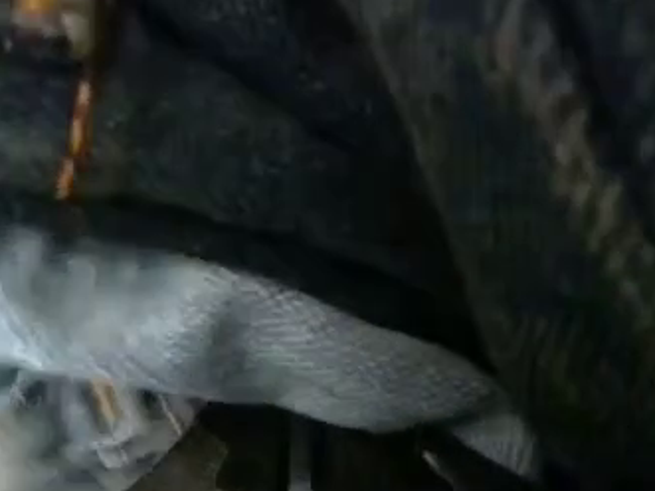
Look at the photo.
pixel (363, 422) observed depth (inches):
3
depth at pixel (216, 440) (inches):
3
pixel (260, 389) distance from viewpoint (inches):
3
pixel (371, 248) depth from viewpoint (inches):
3
range to pixel (365, 392) (inches):
3
